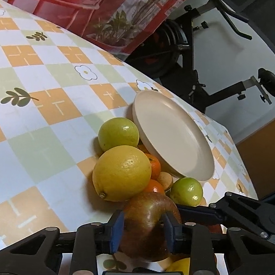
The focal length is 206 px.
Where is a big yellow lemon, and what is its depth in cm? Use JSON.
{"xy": [121, 173], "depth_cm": 18.1}
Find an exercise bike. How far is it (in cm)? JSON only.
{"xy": [191, 53], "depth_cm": 114.6}
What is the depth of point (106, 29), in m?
0.873
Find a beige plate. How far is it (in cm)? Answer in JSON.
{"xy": [172, 140], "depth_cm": 36.3}
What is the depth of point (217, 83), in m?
1.358
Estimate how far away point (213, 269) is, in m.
0.063
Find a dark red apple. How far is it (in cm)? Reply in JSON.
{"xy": [147, 228], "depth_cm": 14.9}
